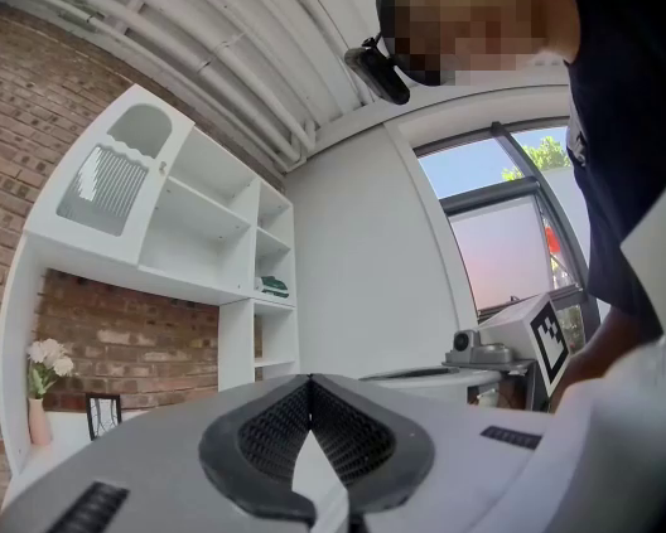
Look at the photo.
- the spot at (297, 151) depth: 151.1 cm
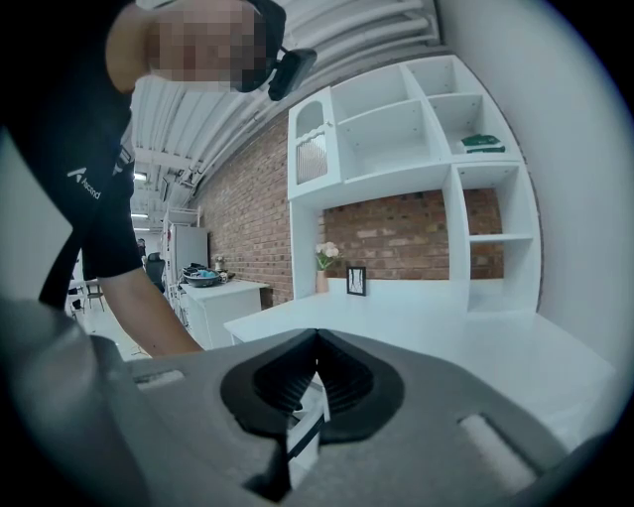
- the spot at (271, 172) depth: 135.0 cm
